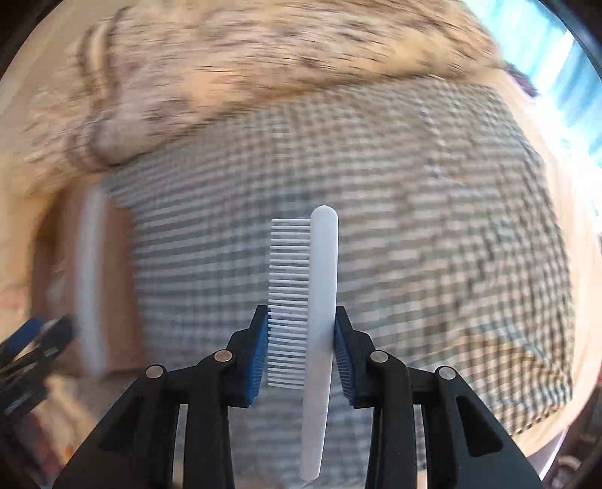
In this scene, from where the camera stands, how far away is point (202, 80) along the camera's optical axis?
28.0 centimetres

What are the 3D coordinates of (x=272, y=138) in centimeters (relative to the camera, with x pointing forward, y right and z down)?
(31.4, -4.3, -16.8)

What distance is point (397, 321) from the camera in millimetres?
226

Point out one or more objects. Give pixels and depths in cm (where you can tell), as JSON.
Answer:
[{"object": "box", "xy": [89, 278]}, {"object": "white comb", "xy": [320, 298], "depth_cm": 12.0}, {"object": "checked cloth", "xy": [432, 245], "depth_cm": 24.6}]

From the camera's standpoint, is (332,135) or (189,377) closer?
(189,377)

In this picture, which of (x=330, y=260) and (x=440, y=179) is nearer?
(x=330, y=260)

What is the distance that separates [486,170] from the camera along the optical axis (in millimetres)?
264

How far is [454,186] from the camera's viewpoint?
26.1 centimetres

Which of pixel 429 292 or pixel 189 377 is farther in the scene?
pixel 429 292

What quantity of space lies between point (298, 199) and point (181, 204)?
0.175 m

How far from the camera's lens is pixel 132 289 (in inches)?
10.82

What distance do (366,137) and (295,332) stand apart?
0.937ft

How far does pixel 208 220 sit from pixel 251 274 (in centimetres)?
9.9

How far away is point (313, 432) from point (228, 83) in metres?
0.438

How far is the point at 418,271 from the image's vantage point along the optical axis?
0.793ft

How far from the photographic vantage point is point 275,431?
0.191m

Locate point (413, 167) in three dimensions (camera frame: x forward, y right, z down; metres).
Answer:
(0.272, 0.152, -0.112)

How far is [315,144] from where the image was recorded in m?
0.300
